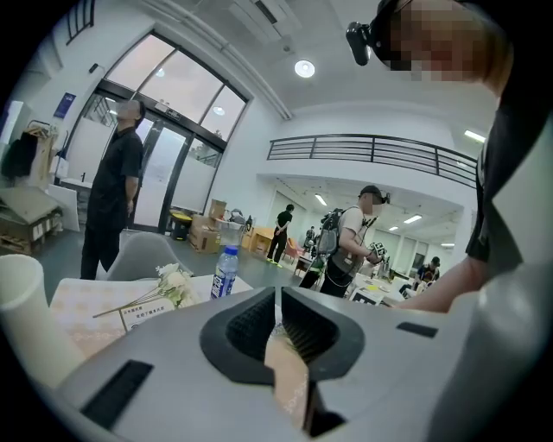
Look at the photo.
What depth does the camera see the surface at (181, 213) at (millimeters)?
I'd estimate 2844 millimeters.
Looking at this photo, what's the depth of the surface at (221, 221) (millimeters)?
That's 2910 millimeters.
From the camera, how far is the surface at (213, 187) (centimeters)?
321.4 centimeters from the camera.
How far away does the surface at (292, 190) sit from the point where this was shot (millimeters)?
Estimated at 5757 millimeters.
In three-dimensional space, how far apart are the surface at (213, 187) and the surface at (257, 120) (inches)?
100.0 inches
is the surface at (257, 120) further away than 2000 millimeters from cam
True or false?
true
